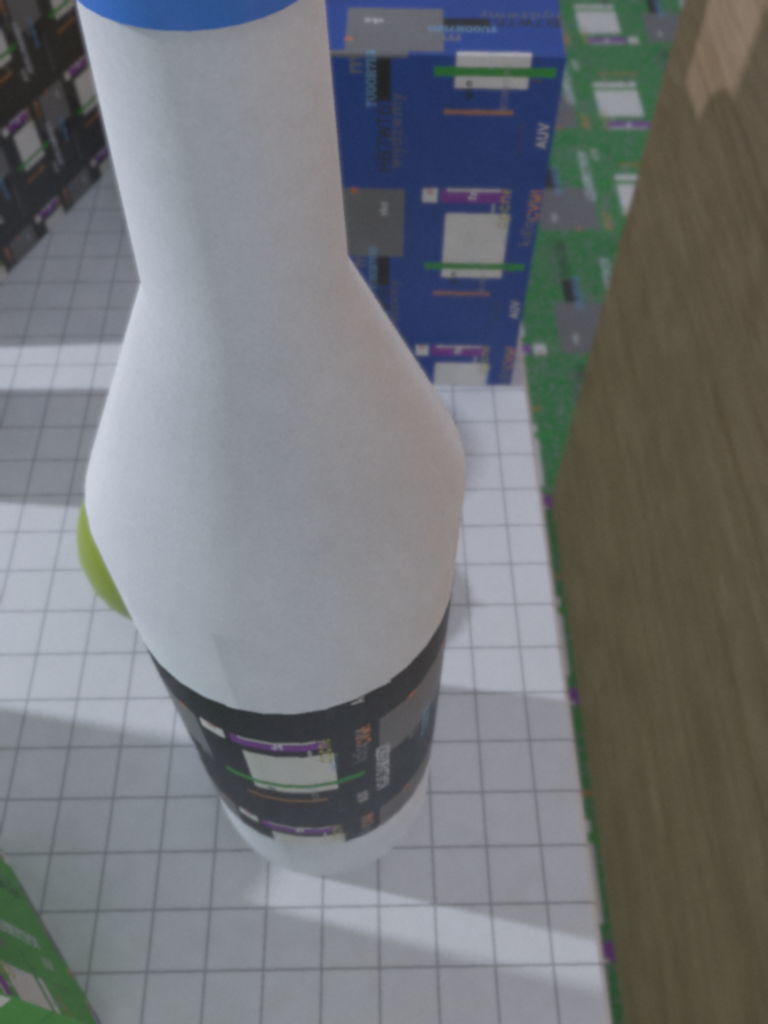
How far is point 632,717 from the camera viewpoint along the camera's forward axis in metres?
0.979

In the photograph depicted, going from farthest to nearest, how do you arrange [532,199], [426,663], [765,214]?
[765,214] > [532,199] > [426,663]

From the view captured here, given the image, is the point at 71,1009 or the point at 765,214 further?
the point at 765,214

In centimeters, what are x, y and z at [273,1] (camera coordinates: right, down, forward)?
(-1.2, -5.4, 10.0)

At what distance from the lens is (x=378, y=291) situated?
0.396 meters

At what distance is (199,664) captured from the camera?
184mm

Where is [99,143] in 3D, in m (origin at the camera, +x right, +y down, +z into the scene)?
(-0.156, -0.203, 0.517)

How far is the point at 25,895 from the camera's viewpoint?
315 millimetres

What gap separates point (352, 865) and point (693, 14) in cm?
74.1

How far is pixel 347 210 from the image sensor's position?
362 mm

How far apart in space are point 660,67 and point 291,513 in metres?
2.198

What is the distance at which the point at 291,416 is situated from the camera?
14.5cm

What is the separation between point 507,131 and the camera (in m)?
0.332

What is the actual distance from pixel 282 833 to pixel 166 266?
20.1 centimetres

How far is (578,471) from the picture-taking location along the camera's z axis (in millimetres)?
1222

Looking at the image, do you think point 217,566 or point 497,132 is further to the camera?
point 497,132

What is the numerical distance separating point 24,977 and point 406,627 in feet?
0.490
